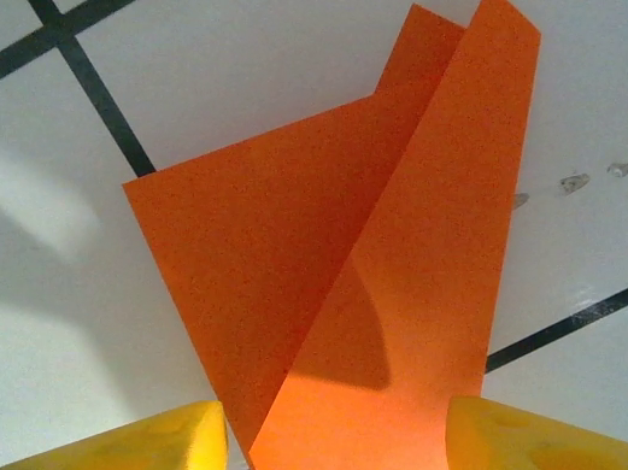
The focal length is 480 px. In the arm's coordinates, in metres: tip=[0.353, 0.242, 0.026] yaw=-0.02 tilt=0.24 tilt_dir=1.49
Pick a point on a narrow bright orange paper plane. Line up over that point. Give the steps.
Narrow bright orange paper plane: pixel (350, 259)
Going straight down, the gripper lands at: (335, 415)
Error right in the picture ≈ 0.003 m
Error up in the picture ≈ 0.032 m
Picture right, in the arm's axes = (cos(yaw), sin(yaw)) = (cos(-0.02), sin(-0.02)) = (1.000, -0.020)
Picture up, in the arm's axes = (-sin(yaw), cos(yaw)) = (0.020, 1.000)
Move = error right × picture right + error up × picture up = 0.003 × (1.000, -0.020) + 0.032 × (0.020, 1.000) = (0.004, 0.032) m
Goal = tip + move = (0.353, 0.242) + (0.004, 0.032) = (0.357, 0.274) m
Length of the move = √(0.004² + 0.032²) = 0.032 m
Already lined up (within 0.02 m)? 0.032 ≥ 0.02, so no
